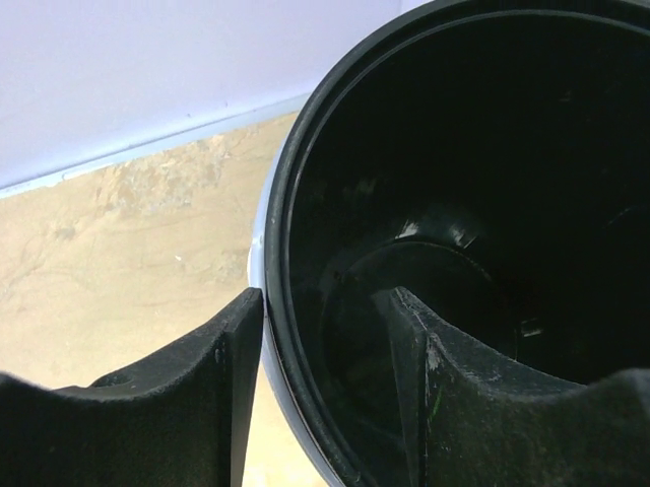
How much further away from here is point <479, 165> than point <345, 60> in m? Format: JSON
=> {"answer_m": 0.070}
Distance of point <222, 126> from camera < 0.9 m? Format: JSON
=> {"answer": true}
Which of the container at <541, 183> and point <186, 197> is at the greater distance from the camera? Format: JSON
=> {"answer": "point <186, 197>"}
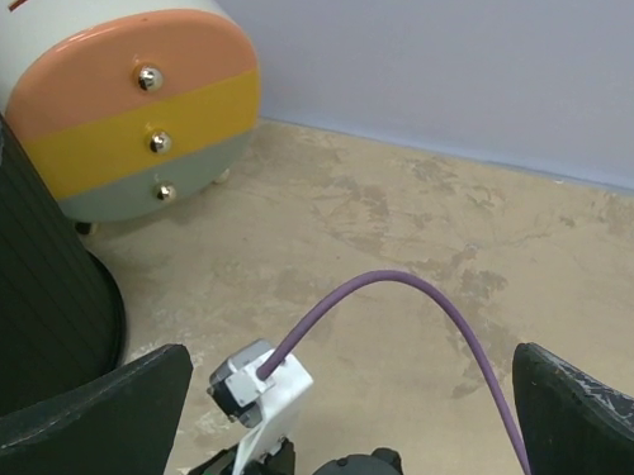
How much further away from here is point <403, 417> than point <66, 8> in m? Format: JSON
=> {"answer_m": 0.127}
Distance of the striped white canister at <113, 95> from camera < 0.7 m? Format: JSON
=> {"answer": true}
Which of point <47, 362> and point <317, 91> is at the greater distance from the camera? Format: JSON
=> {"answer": "point <317, 91>"}
